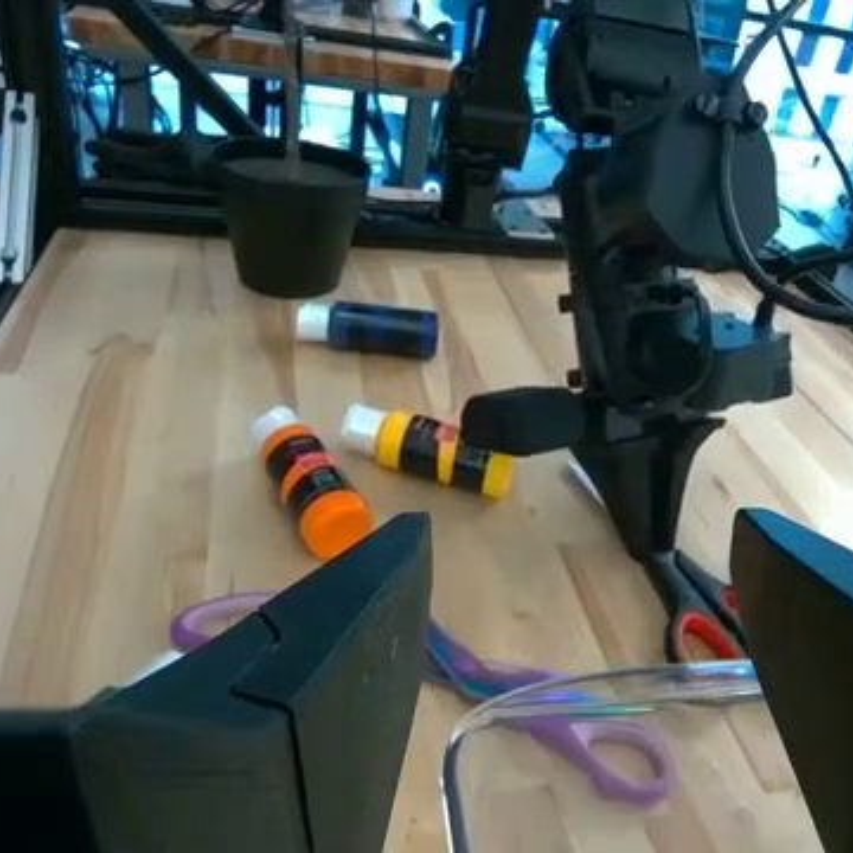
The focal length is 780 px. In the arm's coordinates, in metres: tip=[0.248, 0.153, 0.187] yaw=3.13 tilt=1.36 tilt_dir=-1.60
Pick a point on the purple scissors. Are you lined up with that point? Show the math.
Purple scissors: pixel (479, 678)
Where the gripper would land if lowered vertically: below the picture
Gap right in the picture ≈ -0.010 m
Gap up in the picture ≈ 0.142 m
Picture right, in the arm's axes = (cos(yaw), sin(yaw)) = (cos(3.13), sin(3.13)) = (-1.000, 0.012)
Picture up, in the arm's axes = (-sin(yaw), cos(yaw)) = (-0.012, -1.000)
Move = gap right × picture right + gap up × picture up = -0.010 × (-1.000, 0.012) + 0.142 × (-0.012, -1.000) = (0.008, -0.142) m
New position = tip + move = (0.248, 0.153) + (0.008, -0.142) = (0.256, 0.011) m
Length of the move = √(0.008² + (-0.142)²) = 0.142 m
Lined up (within 0.02 m)? 0.142 ≥ 0.02, so no
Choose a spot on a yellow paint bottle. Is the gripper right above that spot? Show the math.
Yellow paint bottle: pixel (413, 441)
Where the gripper would land if lowered vertically: below the picture
Gap right in the picture ≈ -0.057 m
Gap up in the picture ≈ 0.276 m
Picture right, in the arm's axes = (cos(yaw), sin(yaw)) = (cos(3.13), sin(3.13)) = (-1.000, 0.012)
Picture up, in the arm's axes = (-sin(yaw), cos(yaw)) = (-0.012, -1.000)
Move = gap right × picture right + gap up × picture up = -0.057 × (-1.000, 0.012) + 0.276 × (-0.012, -1.000) = (0.054, -0.277) m
New position = tip + move = (0.248, 0.153) + (0.054, -0.277) = (0.302, -0.124) m
Length of the move = √(0.054² + (-0.277)²) = 0.282 m
Lined up (within 0.02 m)? 0.282 ≥ 0.02, so no
